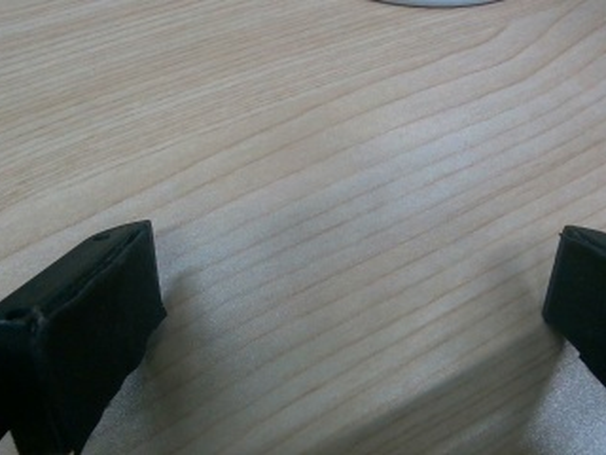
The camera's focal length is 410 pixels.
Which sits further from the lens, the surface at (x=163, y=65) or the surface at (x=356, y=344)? surface at (x=163, y=65)
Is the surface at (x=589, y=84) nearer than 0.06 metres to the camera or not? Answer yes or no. No.
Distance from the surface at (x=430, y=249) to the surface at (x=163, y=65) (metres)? 0.102
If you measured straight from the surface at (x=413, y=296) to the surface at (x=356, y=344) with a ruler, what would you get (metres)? 0.019
